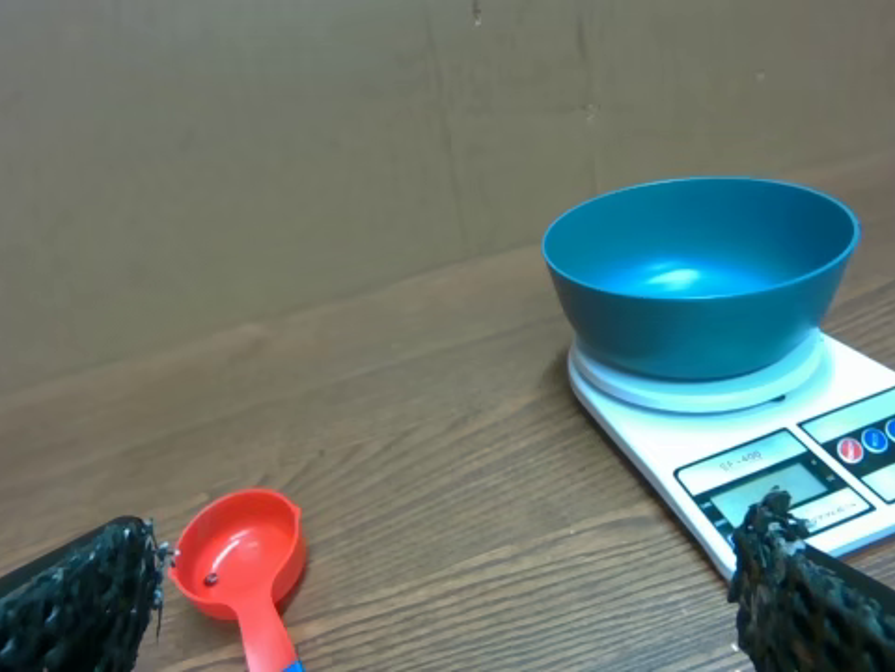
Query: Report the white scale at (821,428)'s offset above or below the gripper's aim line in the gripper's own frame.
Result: 10.3 centimeters down
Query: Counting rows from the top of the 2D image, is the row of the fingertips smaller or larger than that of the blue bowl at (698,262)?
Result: larger
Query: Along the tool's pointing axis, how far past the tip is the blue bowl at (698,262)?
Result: around 32.6 centimeters
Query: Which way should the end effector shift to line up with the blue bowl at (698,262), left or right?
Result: right
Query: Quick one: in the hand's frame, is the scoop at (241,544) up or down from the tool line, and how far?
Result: 16.8 centimeters down
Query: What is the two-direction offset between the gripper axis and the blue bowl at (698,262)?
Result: 16.8 centimeters right; 6.4 centimeters down
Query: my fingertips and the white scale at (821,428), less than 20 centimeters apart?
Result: no
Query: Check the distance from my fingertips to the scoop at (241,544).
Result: around 26.5 centimeters
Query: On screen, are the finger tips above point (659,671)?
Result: yes
